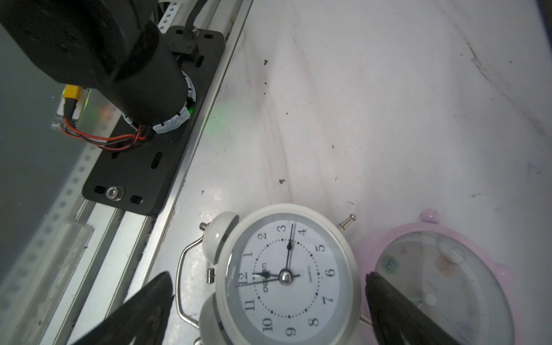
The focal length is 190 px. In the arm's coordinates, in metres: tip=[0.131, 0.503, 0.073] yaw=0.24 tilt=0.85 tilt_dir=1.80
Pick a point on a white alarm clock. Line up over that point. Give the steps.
White alarm clock: at (299, 256)
Where the gripper would land: (270, 279)
Error right in the picture: about 0.016 m
Error up in the picture: about 0.011 m
Picture right, in the arm's axes = (cos(yaw), sin(yaw)) = (cos(0.24), sin(0.24)) = (0.971, 0.238)
Picture up, in the arm's axes = (-sin(yaw), cos(yaw)) = (-0.238, 0.971)
Move = error right * picture right + error up * picture up = 0.016 * (0.971, 0.238) + 0.011 * (-0.238, 0.971) = (0.013, 0.014) m
Goal = tip + move = (0.131, 0.503) + (0.013, 0.014) = (0.144, 0.517) m
Length of the move = sqrt(0.013^2 + 0.014^2) = 0.019 m
Lined up before the move (within 0.02 m)? 0.019 < 0.02, so yes
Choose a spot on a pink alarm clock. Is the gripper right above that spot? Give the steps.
Pink alarm clock: at (442, 277)
Where the gripper would land: (270, 279)
Error right in the picture: about 0.111 m
Error up in the picture: about 0.001 m
Picture right, in the arm's axes = (cos(yaw), sin(yaw)) = (cos(0.24), sin(0.24)) = (0.971, 0.238)
Picture up, in the arm's axes = (-sin(yaw), cos(yaw)) = (-0.238, 0.971)
Move = error right * picture right + error up * picture up = 0.111 * (0.971, 0.238) + 0.001 * (-0.238, 0.971) = (0.108, 0.027) m
Goal = tip + move = (0.131, 0.503) + (0.108, 0.027) = (0.239, 0.530) m
Length of the move = sqrt(0.108^2 + 0.027^2) = 0.111 m
Lined up (within 0.02 m)? 0.111 >= 0.02, so no
